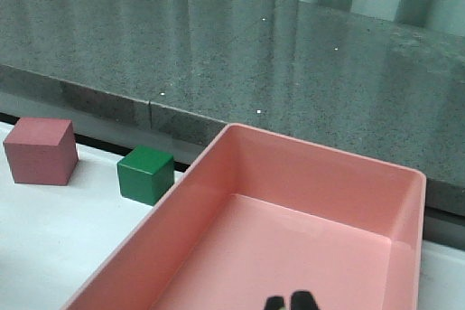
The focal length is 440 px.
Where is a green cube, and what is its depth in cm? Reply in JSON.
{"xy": [145, 171], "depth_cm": 52.4}
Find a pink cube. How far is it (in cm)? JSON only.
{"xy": [41, 144], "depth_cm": 52.0}
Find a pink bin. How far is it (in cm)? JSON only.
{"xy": [272, 214], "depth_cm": 56.2}
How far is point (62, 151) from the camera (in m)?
0.54
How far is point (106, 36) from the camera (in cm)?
70.5
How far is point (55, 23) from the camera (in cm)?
71.9
